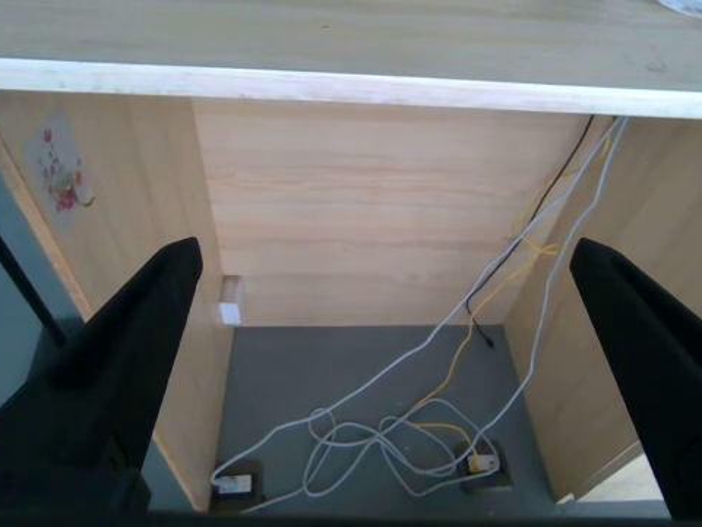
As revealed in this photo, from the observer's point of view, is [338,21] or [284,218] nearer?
[338,21]

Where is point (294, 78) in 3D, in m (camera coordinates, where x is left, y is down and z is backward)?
(0.035, -0.114, -0.298)

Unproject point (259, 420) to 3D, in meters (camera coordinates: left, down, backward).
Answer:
(0.214, 0.370, -1.117)

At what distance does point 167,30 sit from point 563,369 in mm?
1003

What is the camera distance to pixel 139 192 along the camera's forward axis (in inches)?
23.32

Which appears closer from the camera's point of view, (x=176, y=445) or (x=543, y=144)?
(x=176, y=445)

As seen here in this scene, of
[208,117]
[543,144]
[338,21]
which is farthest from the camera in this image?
[543,144]

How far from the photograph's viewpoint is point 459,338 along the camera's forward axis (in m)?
1.290

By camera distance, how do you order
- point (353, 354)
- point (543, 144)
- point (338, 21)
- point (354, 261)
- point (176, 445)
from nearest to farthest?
point (338, 21) → point (176, 445) → point (543, 144) → point (354, 261) → point (353, 354)

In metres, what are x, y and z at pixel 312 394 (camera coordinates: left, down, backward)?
(0.095, 0.321, -1.167)

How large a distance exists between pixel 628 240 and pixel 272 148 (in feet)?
2.160

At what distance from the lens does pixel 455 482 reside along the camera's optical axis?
1.074 metres

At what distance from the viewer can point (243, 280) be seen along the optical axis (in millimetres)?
1149

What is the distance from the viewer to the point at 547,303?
109.3 centimetres

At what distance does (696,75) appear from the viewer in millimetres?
336

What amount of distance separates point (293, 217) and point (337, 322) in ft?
1.272

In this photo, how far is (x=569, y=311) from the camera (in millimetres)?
1009

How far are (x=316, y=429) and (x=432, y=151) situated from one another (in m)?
0.678

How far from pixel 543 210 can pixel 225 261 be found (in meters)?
0.711

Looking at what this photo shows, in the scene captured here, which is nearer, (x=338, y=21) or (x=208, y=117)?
(x=338, y=21)

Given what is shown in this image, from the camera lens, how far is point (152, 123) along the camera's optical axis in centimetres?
62.9

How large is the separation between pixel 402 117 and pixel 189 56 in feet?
2.015

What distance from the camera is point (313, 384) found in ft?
3.881
